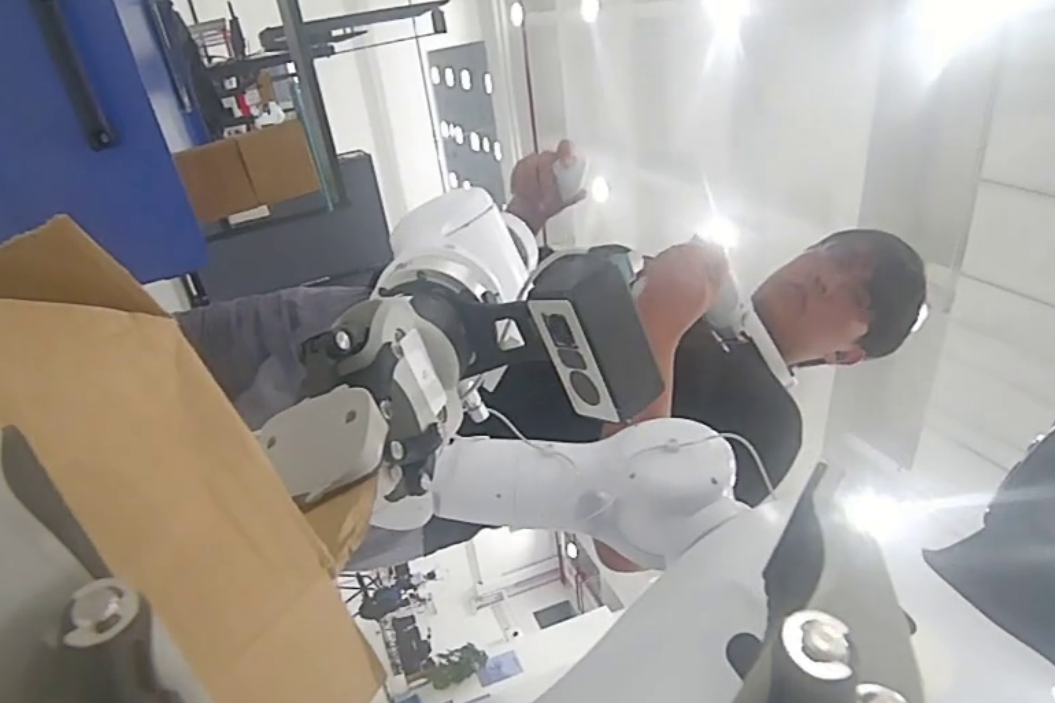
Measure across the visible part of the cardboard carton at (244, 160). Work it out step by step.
True size ~ 8.6 cm
Endpoints: (237, 135), (257, 207)
Size in the image = sqrt((257 - 237)**2 + (207 - 135)**2) = 75 px
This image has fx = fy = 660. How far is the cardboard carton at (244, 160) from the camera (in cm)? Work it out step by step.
Distance from the camera = focal length * true size / size in the image = 660 * 8.6 / 75 = 75.7 cm
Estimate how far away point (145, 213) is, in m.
0.644
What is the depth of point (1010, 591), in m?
0.458
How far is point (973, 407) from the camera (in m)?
4.769
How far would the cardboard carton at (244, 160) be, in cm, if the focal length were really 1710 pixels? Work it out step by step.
Distance from the camera = focal length * true size / size in the image = 1710 * 8.6 / 75 = 196.1 cm
